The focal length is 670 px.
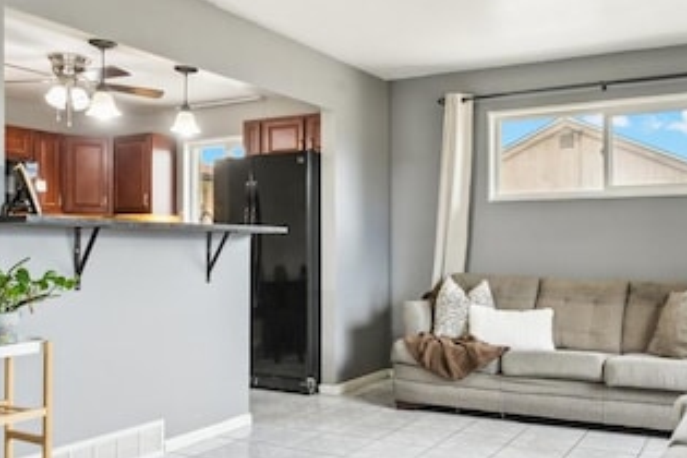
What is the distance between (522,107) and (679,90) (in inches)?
46.2

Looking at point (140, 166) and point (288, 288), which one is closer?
point (288, 288)

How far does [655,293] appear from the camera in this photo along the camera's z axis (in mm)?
4378

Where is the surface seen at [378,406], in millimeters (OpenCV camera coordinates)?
(263, 1257, 4703)

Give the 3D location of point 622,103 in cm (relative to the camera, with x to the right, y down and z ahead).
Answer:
(206, -92, 474)

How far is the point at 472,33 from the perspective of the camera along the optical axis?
175 inches

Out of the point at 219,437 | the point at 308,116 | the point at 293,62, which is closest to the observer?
the point at 219,437

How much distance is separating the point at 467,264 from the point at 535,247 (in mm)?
574

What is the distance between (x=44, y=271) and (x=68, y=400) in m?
0.61

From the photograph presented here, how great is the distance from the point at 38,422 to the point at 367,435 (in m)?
1.73

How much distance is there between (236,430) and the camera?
414 centimetres

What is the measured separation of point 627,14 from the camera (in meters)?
3.96

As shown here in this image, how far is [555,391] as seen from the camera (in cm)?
411

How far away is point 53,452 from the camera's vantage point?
3.15m

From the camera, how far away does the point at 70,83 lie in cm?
442

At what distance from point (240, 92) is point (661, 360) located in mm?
3942

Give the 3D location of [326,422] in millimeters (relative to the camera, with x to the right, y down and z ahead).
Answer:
(-93, 1236, 4302)

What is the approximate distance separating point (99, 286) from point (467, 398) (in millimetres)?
2382

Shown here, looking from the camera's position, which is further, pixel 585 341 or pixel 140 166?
pixel 140 166

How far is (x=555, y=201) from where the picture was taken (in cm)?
500

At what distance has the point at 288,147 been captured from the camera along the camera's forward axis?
5.84m

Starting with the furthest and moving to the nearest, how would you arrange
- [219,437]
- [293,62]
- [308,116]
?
[308,116] > [293,62] > [219,437]
